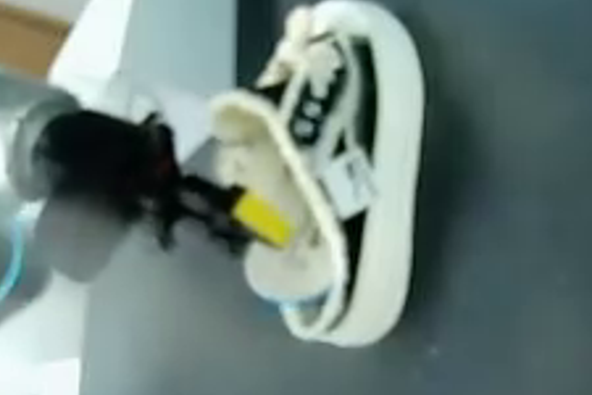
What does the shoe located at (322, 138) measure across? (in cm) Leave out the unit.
13.5
